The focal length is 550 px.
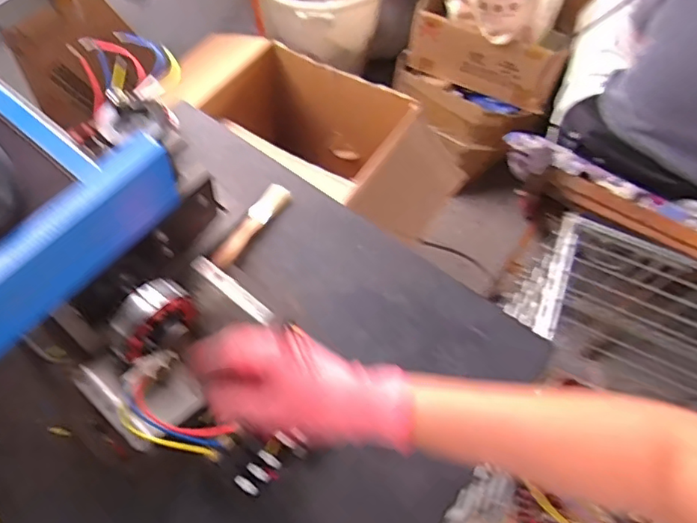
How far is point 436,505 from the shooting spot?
0.596m

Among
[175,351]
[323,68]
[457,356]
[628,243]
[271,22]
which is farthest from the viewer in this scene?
[271,22]

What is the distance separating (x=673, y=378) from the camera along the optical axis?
46.84 inches

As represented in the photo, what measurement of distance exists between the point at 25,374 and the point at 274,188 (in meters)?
0.364

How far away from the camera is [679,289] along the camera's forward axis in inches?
38.81

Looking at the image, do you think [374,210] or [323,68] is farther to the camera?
[374,210]

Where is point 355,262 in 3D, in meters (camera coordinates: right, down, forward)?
(0.003, 0.000, 0.664)

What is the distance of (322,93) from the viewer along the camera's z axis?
50.89 inches

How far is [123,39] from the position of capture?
774 mm

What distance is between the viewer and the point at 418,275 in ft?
2.228

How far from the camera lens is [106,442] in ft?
1.717

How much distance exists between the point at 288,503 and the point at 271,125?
102.9 cm

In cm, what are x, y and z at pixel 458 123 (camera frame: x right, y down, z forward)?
(27.4, -36.5, 148.5)

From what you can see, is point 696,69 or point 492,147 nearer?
point 696,69

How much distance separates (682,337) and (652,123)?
1.240ft

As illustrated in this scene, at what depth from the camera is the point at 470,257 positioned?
159.0 cm

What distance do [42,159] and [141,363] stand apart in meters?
0.308

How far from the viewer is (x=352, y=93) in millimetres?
1269

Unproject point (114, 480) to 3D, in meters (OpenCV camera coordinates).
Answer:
(-0.230, 0.214, 0.517)

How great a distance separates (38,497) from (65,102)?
1.088 m

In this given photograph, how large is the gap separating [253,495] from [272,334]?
0.171 meters

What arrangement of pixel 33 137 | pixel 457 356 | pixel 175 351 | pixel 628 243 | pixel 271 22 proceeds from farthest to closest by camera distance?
pixel 271 22, pixel 628 243, pixel 457 356, pixel 175 351, pixel 33 137

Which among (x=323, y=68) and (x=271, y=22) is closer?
(x=323, y=68)
